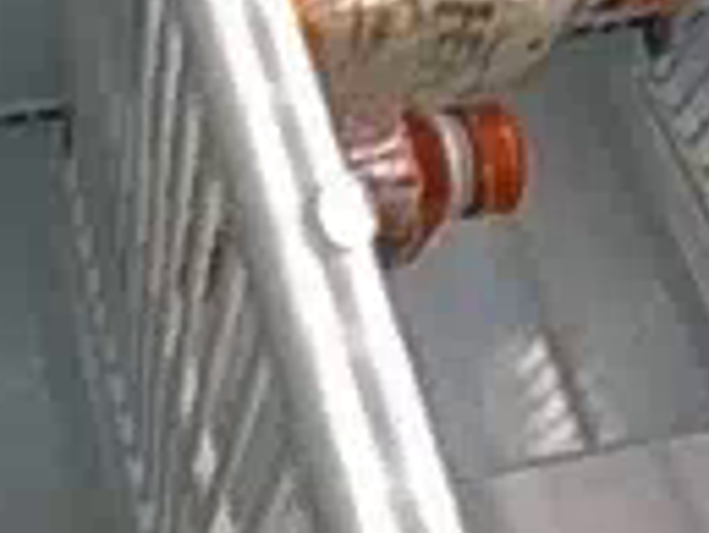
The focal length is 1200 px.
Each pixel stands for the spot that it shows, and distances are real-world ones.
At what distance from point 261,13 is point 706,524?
16.07 inches

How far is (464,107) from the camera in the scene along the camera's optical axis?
0.42 metres

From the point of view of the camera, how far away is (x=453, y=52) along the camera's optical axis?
28.0cm

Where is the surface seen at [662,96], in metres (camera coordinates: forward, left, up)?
(0.598, -0.138, 0.081)

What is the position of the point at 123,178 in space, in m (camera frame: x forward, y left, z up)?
(0.335, 0.066, 0.025)

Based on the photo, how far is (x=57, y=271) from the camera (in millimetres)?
517

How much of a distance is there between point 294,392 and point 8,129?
40.9 centimetres

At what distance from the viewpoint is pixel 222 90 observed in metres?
0.16

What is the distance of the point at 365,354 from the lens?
145 millimetres

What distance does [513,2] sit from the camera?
0.28m

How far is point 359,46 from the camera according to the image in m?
0.27

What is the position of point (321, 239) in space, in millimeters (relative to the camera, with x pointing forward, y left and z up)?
(150, 5, 3)

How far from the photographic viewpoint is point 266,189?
0.499 ft

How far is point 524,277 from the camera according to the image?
575 millimetres
